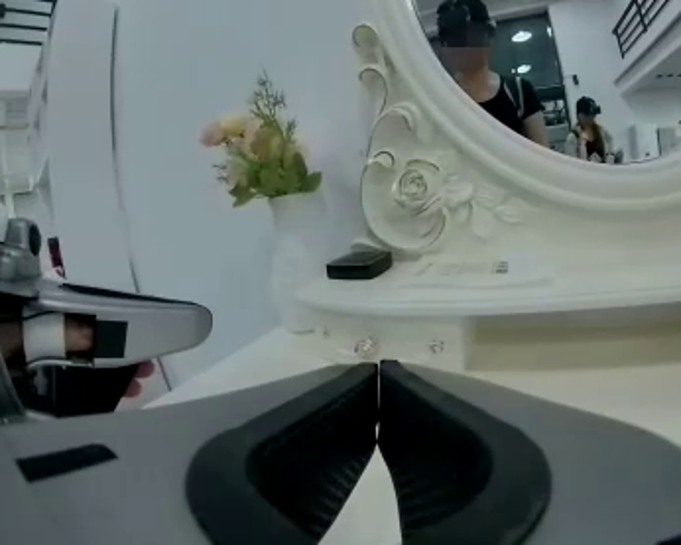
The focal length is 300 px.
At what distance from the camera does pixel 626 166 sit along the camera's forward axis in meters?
0.203

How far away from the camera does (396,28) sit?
27.5 cm

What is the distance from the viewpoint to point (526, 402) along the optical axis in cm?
7.5

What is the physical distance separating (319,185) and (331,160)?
63mm

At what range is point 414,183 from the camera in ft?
1.059

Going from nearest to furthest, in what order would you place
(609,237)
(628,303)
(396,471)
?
(396,471), (628,303), (609,237)

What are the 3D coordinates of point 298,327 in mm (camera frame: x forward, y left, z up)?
(442, 62, -81)

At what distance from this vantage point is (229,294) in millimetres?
703

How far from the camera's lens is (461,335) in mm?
258

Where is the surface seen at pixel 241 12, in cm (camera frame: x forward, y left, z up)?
(44.8, 21.9, 50.3)

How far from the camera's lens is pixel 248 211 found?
58.1cm

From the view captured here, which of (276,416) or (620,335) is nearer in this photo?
(276,416)

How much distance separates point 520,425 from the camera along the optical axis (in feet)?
0.210

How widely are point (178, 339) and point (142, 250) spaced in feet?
3.240

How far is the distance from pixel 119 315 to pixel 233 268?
0.550m

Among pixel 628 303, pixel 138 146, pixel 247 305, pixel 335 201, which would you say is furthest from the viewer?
pixel 138 146

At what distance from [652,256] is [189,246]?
0.895 metres

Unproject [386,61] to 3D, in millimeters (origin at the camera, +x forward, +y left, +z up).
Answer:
(304, -52, 257)

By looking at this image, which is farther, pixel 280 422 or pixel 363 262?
pixel 363 262

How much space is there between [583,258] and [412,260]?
20.1cm

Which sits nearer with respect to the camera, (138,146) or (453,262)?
(453,262)

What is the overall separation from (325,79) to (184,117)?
43.0 cm

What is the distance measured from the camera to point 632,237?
0.740 ft
